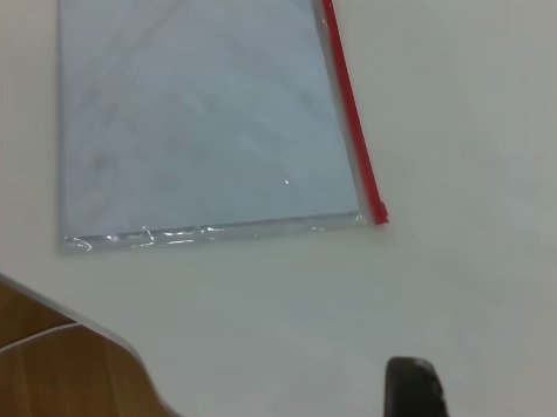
- Farther one, the spot at pixel (94,382) or the spot at pixel (192,293)?
- the spot at pixel (94,382)
- How far does the camera sit from the spot at pixel (515,391), in mm?
- roughly 476 millimetres
- Depth estimate for the spot at pixel (502,87), please. [mm]
- roughly 609 millimetres
